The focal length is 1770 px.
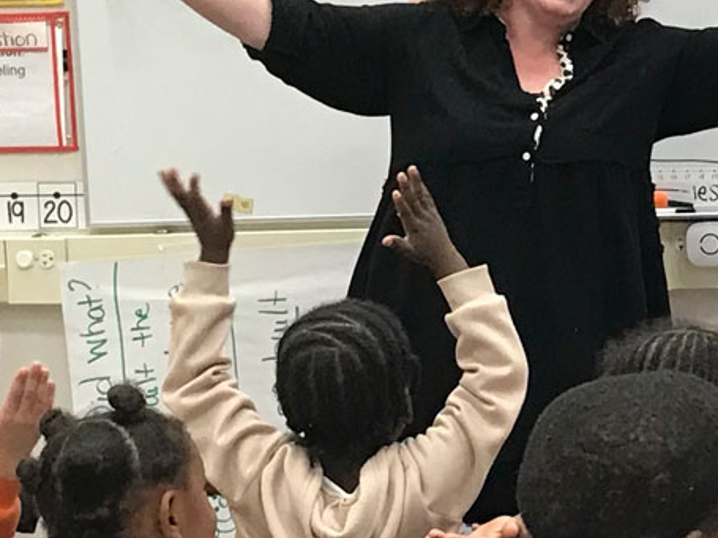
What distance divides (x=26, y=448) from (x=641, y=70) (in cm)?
122

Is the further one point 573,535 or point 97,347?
point 97,347

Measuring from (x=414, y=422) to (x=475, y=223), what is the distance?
322 mm

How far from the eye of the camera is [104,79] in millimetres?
3502

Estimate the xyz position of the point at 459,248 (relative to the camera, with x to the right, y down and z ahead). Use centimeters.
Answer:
(16, -3, 272)

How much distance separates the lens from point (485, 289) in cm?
201

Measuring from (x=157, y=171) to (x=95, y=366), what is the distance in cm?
42

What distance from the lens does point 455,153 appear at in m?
2.71

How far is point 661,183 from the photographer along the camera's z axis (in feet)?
11.0

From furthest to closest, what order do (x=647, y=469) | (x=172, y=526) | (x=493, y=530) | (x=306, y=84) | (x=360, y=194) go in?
(x=360, y=194) → (x=306, y=84) → (x=172, y=526) → (x=493, y=530) → (x=647, y=469)

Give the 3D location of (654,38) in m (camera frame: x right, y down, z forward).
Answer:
(0.46, -0.36, 2.75)

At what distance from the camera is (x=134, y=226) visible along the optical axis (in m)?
3.53

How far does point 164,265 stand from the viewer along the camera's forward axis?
3533 millimetres

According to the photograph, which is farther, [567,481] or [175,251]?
[175,251]

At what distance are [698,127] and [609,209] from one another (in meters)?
0.23

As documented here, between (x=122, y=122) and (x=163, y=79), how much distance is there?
0.12 meters

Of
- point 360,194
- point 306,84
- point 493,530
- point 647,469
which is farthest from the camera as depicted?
point 360,194

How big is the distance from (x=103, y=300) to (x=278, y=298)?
1.14 ft

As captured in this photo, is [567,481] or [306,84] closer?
[567,481]

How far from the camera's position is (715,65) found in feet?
8.96

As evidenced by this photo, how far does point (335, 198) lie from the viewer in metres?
3.45

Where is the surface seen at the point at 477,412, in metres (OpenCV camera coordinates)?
(0.13, 0.16, 2.01)

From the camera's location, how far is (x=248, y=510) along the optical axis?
203cm
